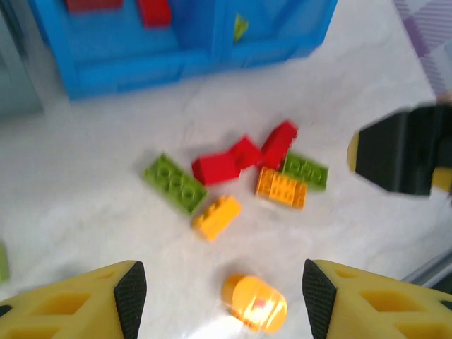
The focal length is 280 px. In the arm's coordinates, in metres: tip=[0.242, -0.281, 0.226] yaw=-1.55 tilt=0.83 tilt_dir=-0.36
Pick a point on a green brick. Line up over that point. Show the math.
Green brick: at (179, 187)
Going straight down, the gripper lands at: (145, 263)
Error right in the picture: about 0.026 m
Error up in the picture: about 0.073 m
Picture right, in the arm's axes = (cos(yaw), sin(yaw)) = (cos(-1.55), sin(-1.55)) = (0.021, -1.000)
Picture up, in the arm's axes = (-sin(yaw), cos(yaw)) = (1.000, 0.021)
Move = error right * picture right + error up * picture up = 0.026 * (0.021, -1.000) + 0.073 * (1.000, 0.021) = (0.074, -0.024) m
Goal = tip + move = (0.242, -0.281) + (0.074, -0.024) = (0.316, -0.305) m
Distance to move = sqrt(0.074^2 + (-0.024)^2) = 0.078 m
Lined up before the move (within 0.02 m)? 0.078 >= 0.02, so no
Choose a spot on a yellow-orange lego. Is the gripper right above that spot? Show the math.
Yellow-orange lego: at (220, 215)
Going straight down, the gripper lands at: (145, 263)
Error right in the picture: about 0.066 m
Error up in the picture: about 0.046 m
Picture right, in the arm's axes = (cos(yaw), sin(yaw)) = (cos(-1.55), sin(-1.55)) = (0.021, -1.000)
Picture up, in the arm's axes = (-sin(yaw), cos(yaw)) = (1.000, 0.021)
Move = error right * picture right + error up * picture up = 0.066 * (0.021, -1.000) + 0.046 * (1.000, 0.021) = (0.047, -0.065) m
Goal = tip + move = (0.242, -0.281) + (0.047, -0.065) = (0.289, -0.346) m
Distance to move = sqrt(0.047^2 + (-0.065)^2) = 0.080 m
Lined up (within 0.02 m)? 0.080 >= 0.02, so no
